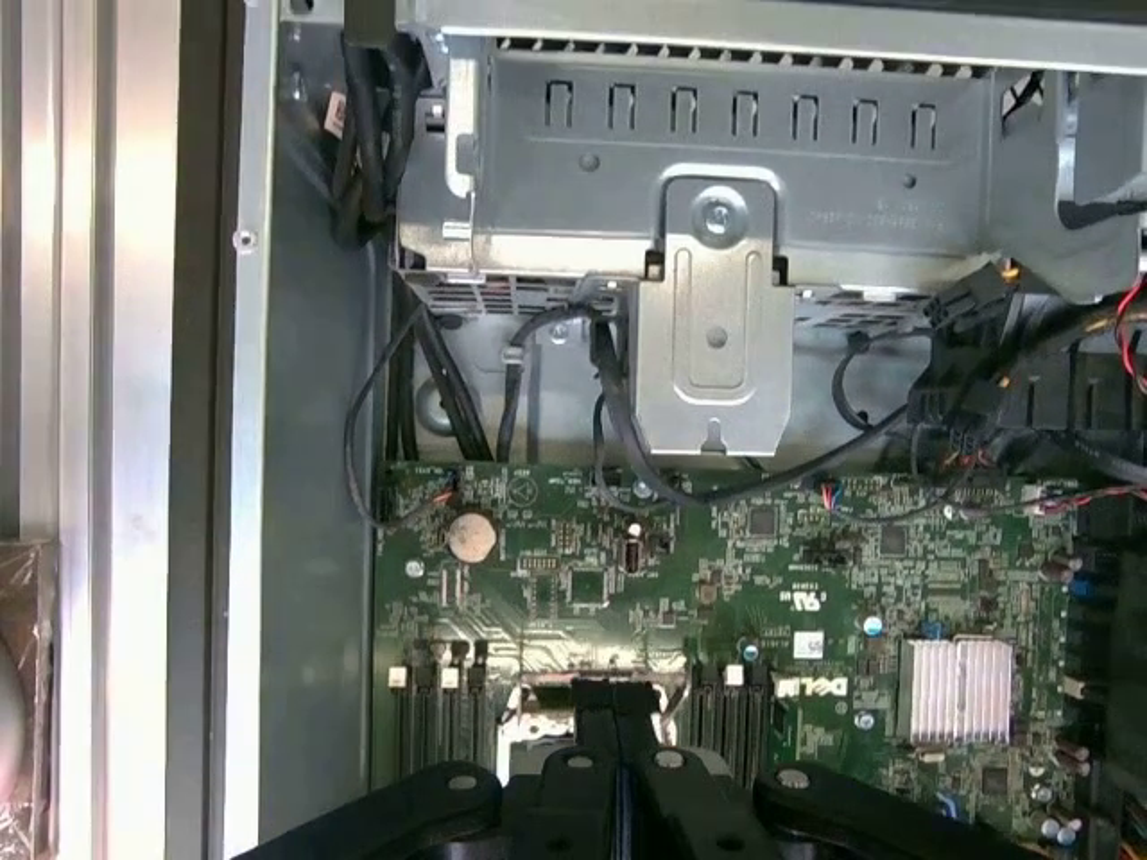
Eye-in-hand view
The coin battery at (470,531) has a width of 0.019 m.
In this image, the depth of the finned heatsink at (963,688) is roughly 0.304 m.
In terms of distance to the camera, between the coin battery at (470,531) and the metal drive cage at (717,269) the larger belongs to the coin battery.
